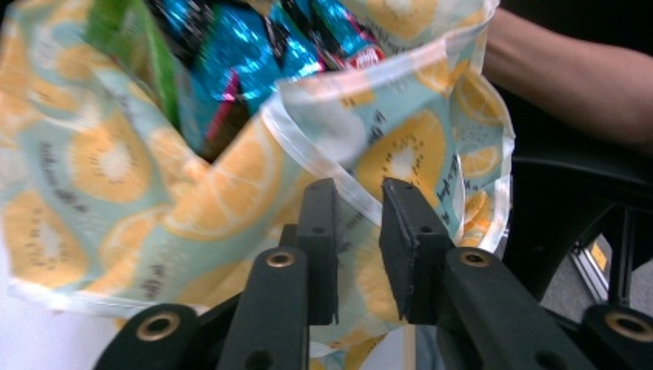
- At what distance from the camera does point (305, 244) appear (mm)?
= 78
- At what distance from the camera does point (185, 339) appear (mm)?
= 57
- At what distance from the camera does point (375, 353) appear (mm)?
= 202
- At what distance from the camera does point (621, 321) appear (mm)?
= 61
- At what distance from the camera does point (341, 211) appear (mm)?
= 122
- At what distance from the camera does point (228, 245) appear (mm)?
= 112
